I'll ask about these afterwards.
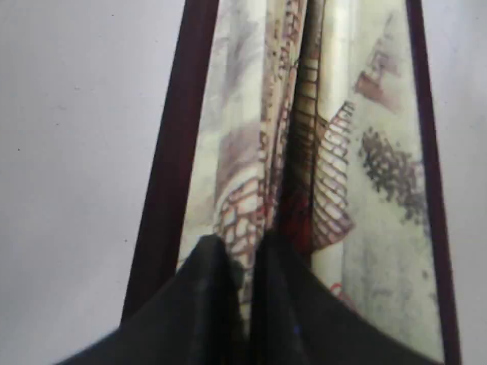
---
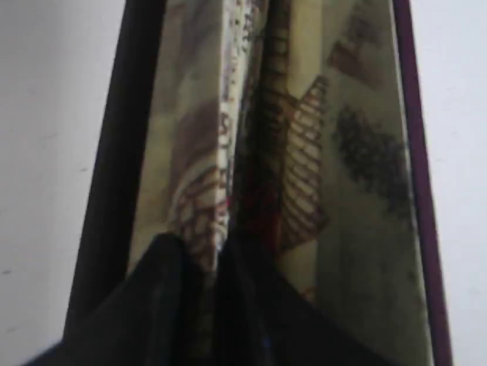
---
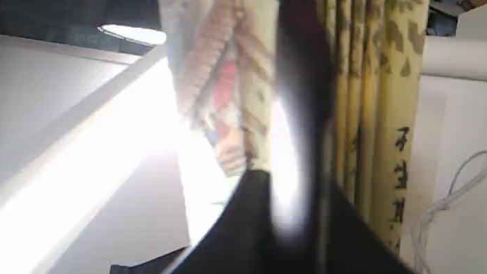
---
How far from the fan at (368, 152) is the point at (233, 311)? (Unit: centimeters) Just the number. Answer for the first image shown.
5.4
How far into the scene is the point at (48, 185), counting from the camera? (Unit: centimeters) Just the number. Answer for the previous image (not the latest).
22.1
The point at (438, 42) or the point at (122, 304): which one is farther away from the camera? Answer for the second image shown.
point at (438, 42)
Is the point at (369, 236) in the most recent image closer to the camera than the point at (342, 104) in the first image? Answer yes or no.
yes
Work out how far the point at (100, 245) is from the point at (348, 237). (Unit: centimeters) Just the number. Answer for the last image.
387.3
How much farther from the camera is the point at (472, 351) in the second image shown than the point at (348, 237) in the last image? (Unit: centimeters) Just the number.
17.0
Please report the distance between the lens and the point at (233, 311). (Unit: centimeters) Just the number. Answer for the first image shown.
10.6
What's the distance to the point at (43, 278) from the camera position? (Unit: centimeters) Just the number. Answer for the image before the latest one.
22.1
